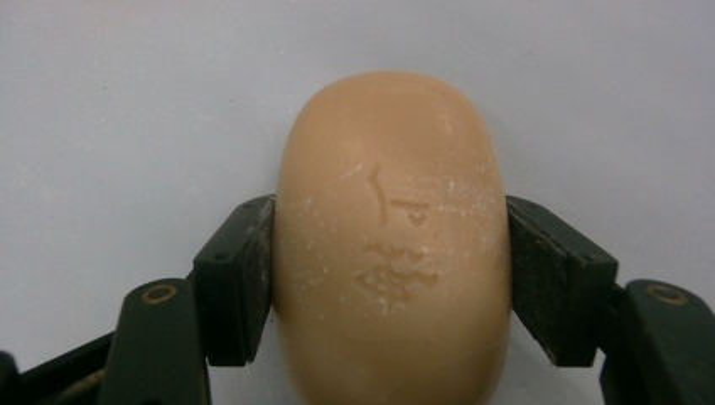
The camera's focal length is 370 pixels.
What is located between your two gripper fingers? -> A tan, soap-like bar
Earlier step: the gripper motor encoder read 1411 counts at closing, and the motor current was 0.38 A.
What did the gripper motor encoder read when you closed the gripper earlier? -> 1411 counts
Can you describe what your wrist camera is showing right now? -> I see a smooth, rounded tan object that looks like a bar of soap, with characters pressed into its surface and some pale specks on it. Dark gripper fingers are on both sides of it, and the background is a plain, light grey surface.
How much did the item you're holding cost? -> I can't tell its price from the photo.
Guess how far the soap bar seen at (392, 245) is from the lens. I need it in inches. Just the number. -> 2.9
